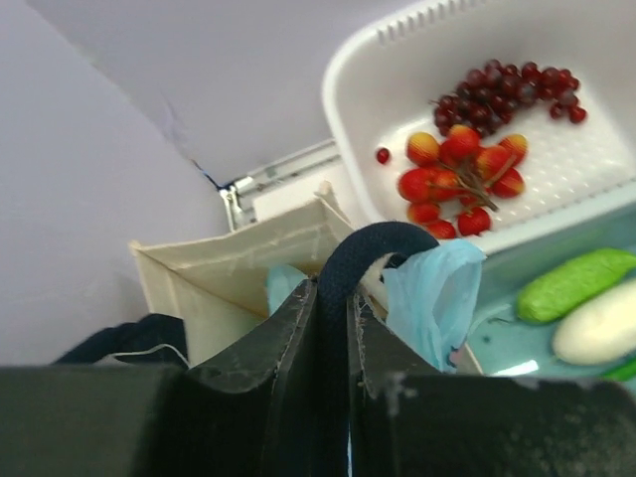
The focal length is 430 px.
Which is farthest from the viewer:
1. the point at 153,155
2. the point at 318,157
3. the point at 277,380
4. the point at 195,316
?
the point at 318,157

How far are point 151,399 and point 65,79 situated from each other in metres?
0.42

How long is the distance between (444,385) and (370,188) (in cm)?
41.8

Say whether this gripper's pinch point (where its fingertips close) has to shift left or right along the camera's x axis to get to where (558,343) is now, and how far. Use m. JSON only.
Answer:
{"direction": "right", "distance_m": 0.229}

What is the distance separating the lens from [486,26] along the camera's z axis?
0.48m

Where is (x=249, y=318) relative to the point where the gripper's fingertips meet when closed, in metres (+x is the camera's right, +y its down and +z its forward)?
(-0.069, 0.057, 0.262)

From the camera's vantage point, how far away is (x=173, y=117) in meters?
0.51

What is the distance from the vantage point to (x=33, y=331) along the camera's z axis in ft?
0.81

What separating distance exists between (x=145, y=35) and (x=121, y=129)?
91mm

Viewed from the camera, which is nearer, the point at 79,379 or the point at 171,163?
the point at 79,379

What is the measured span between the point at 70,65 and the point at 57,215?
6.46 inches

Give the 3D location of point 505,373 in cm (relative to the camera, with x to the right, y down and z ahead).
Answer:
(19.4, 13.9, 42.9)

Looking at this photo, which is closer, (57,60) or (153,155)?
(57,60)

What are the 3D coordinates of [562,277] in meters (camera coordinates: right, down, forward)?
(0.244, 0.039, 0.409)

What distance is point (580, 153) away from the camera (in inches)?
19.39

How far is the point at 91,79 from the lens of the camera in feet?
1.35

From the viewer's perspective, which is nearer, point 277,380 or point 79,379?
point 79,379

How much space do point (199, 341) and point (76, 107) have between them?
0.22 meters

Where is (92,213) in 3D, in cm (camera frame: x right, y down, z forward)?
(-17.0, -1.9, 33.8)

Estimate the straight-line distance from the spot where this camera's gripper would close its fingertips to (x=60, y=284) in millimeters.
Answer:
211

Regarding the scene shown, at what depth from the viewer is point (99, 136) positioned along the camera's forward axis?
39.0 centimetres

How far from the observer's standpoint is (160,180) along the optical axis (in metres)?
0.47

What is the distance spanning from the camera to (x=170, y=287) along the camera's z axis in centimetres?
31.8

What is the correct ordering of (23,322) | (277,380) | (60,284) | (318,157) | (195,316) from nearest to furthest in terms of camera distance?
1. (277,380)
2. (23,322)
3. (60,284)
4. (195,316)
5. (318,157)

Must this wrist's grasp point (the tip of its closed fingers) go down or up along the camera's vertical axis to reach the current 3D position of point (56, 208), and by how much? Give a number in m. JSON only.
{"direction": "up", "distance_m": 0.039}

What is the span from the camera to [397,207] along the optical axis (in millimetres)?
510

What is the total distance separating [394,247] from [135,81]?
0.41 meters
